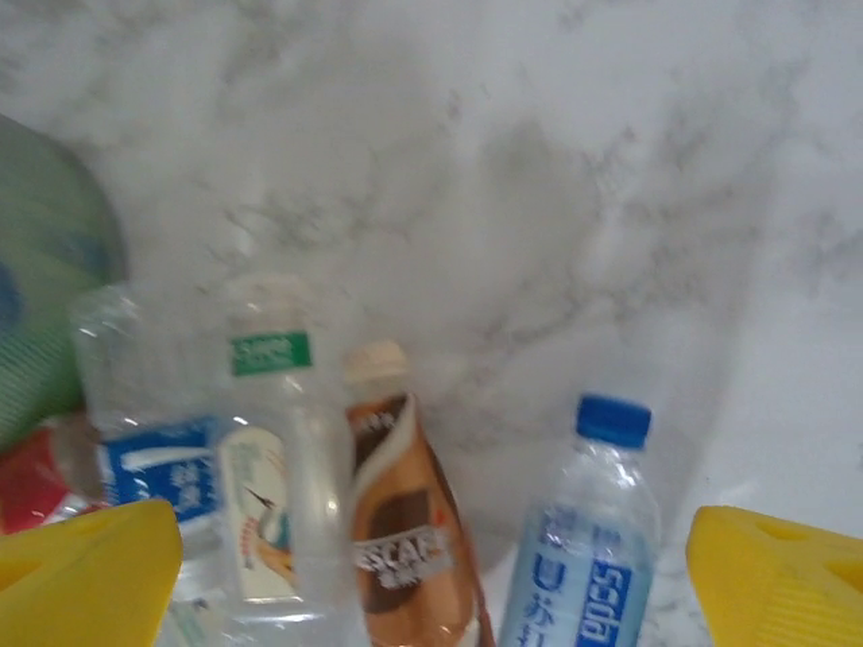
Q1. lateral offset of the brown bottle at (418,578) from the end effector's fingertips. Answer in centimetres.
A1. 0.7 cm left

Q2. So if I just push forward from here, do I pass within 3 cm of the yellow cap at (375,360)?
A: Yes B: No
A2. B

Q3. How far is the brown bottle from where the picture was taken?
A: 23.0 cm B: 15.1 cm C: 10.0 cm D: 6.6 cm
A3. A

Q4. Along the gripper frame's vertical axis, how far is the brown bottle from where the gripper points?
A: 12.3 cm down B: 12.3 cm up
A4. A

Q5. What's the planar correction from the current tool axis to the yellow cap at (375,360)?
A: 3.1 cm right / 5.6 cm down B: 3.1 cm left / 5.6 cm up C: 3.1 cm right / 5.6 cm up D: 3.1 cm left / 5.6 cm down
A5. D

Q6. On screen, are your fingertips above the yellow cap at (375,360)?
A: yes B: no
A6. B

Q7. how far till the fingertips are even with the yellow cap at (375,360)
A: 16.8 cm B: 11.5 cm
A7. A

